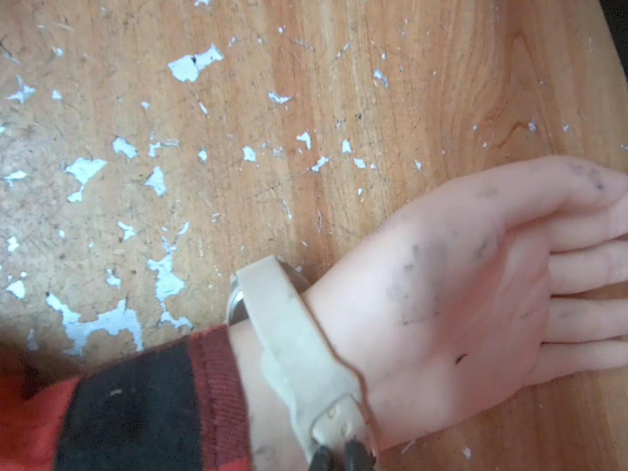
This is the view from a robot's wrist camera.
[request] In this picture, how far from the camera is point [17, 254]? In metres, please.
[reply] About 0.135 m
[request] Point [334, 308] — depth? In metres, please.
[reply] About 0.108 m
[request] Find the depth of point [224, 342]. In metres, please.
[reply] About 0.110 m
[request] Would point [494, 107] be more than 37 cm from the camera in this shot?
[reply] No
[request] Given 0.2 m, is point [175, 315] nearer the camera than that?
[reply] Yes
